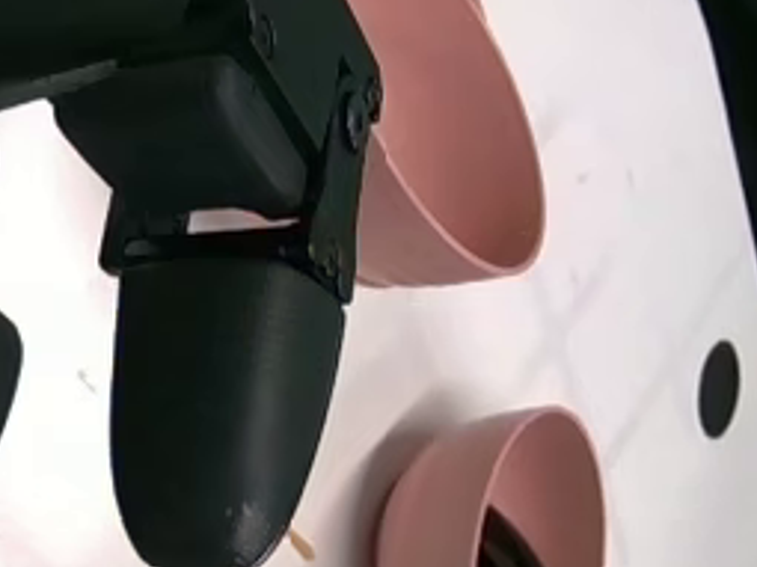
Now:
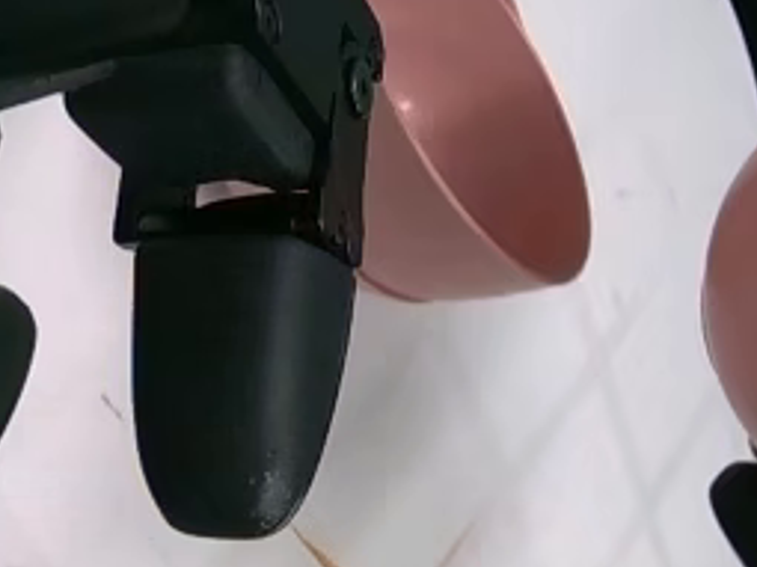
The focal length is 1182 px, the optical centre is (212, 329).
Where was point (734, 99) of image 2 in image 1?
[696, 86]
